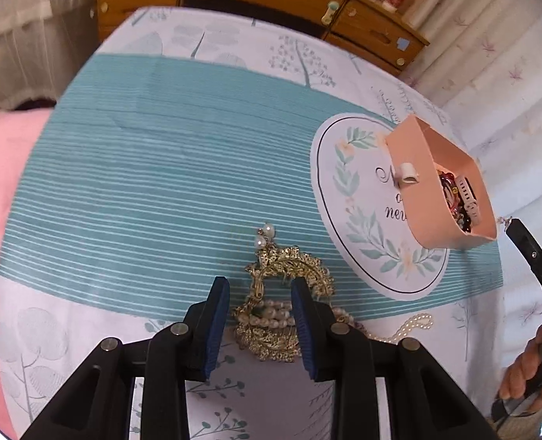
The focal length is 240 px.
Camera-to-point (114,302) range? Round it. approximately 0.11 meters
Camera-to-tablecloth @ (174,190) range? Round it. approximately 0.14 meters
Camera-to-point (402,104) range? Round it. approximately 0.31 meters
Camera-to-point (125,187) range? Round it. approximately 0.13 meters
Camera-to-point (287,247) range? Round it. approximately 0.15 meters
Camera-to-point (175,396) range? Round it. approximately 0.04 meters
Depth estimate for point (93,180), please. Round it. approximately 0.13 meters
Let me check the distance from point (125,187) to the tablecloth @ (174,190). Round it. approximately 0.03 meters
